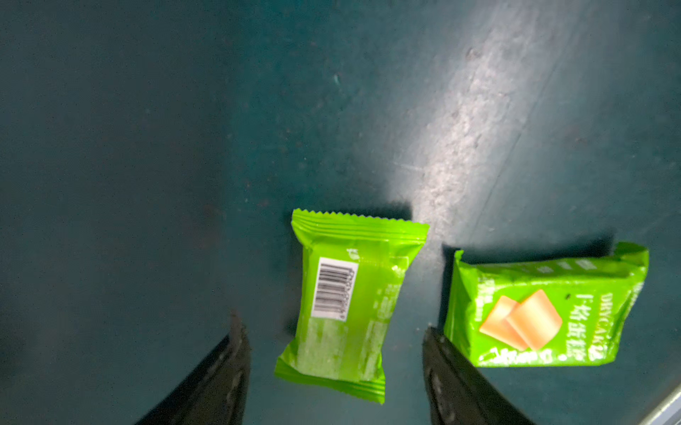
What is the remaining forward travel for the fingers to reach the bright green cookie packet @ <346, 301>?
0.6 centimeters forward.

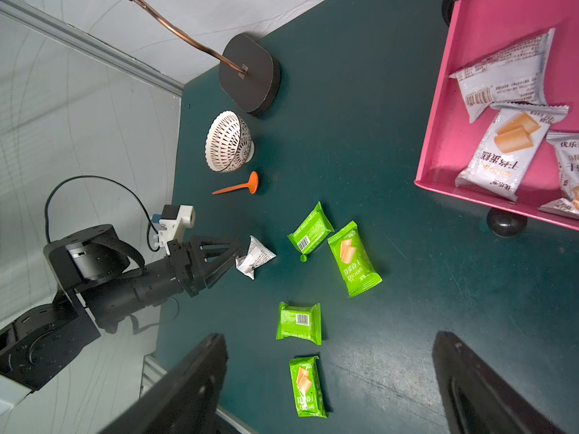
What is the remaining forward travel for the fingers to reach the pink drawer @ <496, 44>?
20.2 centimeters forward.

